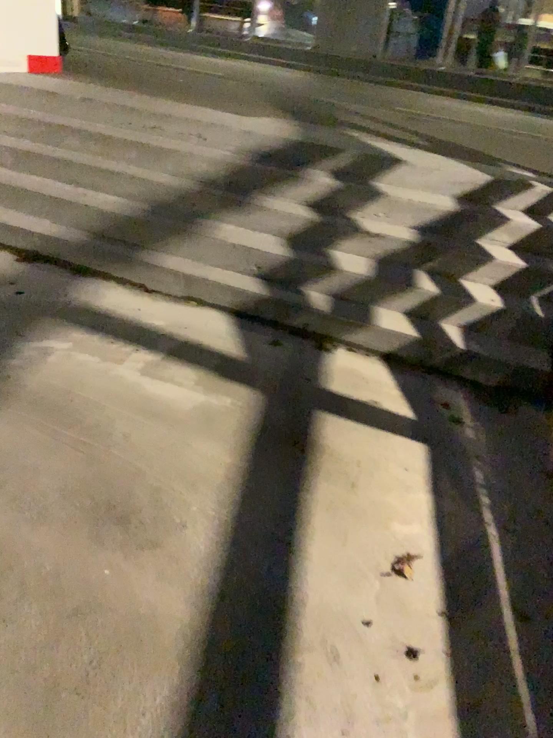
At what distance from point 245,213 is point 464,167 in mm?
1491

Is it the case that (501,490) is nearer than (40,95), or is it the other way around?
(501,490)

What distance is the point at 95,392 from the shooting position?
262cm

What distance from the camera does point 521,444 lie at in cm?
271

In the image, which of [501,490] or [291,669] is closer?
[291,669]

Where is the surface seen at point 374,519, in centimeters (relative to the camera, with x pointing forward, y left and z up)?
(215, -35, -56)

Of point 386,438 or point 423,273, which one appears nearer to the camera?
point 386,438

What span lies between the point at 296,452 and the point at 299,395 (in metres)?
0.45

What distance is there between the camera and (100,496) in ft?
6.71

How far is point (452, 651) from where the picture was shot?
5.53 ft

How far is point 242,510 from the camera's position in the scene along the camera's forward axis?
210 cm

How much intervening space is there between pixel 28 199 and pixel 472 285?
2.94m

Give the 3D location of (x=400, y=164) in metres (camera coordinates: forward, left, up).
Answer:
(4.04, -0.83, 1.30)

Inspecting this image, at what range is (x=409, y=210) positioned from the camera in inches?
149

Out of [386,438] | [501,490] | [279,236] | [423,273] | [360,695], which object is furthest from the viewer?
[279,236]

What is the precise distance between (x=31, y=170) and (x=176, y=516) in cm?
321

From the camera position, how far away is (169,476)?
2.20m

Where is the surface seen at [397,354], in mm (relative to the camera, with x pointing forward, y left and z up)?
(3234, -647, 34)

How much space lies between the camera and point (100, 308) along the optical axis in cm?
338

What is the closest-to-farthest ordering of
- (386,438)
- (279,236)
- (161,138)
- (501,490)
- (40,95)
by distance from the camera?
(501,490) < (386,438) < (279,236) < (161,138) < (40,95)

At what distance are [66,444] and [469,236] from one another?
2.59 metres

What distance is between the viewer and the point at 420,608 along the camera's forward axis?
181cm

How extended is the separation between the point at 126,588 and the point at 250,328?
1886 millimetres
